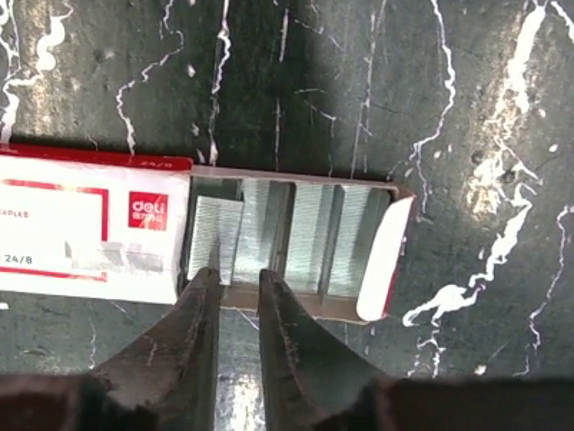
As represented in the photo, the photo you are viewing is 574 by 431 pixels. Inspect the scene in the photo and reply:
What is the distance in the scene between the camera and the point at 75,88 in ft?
0.46

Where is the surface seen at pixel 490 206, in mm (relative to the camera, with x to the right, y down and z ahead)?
(57, -2, 163)

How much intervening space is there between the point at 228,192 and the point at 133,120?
31 millimetres

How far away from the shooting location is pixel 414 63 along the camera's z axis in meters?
0.14

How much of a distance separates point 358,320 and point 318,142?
0.173 feet

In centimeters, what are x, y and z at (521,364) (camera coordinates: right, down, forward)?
(7.5, 4.8, 18.5)

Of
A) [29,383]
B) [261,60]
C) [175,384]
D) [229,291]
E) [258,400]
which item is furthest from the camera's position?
[258,400]

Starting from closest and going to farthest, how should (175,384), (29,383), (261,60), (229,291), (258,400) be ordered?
(29,383)
(175,384)
(261,60)
(229,291)
(258,400)

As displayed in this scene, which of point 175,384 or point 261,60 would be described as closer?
point 175,384

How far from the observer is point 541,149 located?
0.515ft

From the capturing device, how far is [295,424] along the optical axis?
0.06 m

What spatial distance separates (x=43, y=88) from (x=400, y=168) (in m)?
0.10

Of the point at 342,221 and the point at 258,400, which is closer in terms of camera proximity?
the point at 342,221

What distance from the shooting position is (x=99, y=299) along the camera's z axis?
0.538 ft

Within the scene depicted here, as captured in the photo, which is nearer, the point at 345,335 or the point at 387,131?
the point at 387,131

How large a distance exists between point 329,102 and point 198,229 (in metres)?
0.05

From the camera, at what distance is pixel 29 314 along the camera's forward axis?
6.46 inches

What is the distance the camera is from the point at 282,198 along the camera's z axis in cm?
15.4

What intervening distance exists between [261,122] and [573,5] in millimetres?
83

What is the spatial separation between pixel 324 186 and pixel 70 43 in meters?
0.07

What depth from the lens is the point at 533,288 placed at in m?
0.17

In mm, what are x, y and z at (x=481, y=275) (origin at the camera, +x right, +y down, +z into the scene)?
(58, 18, 171)

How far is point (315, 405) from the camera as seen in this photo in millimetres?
64
